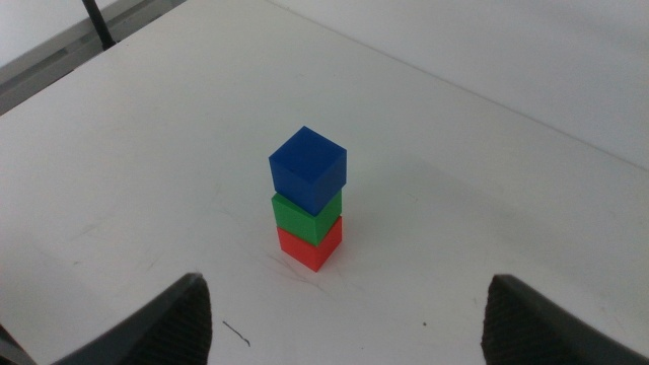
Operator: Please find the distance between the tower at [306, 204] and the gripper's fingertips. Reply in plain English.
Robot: The gap from the gripper tips to the tower at [306, 204] is around 29.8cm.
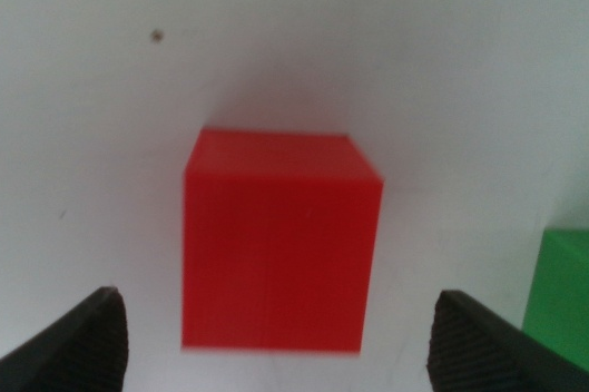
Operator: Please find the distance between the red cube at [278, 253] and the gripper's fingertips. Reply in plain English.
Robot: The gap from the gripper tips to the red cube at [278, 253] is around 2.2cm.
